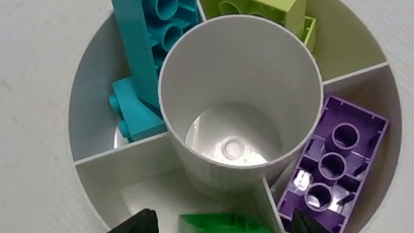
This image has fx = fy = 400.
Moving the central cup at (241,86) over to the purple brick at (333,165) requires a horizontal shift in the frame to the right.
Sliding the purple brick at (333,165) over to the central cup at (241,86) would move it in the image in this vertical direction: up.
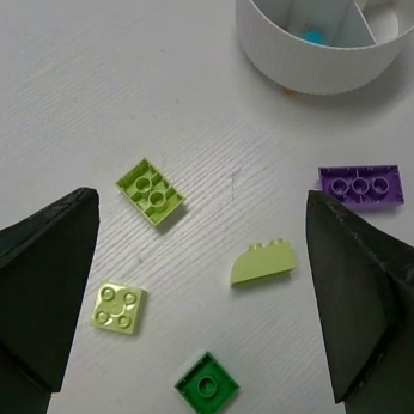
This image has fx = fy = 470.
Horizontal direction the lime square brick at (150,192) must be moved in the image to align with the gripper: right.
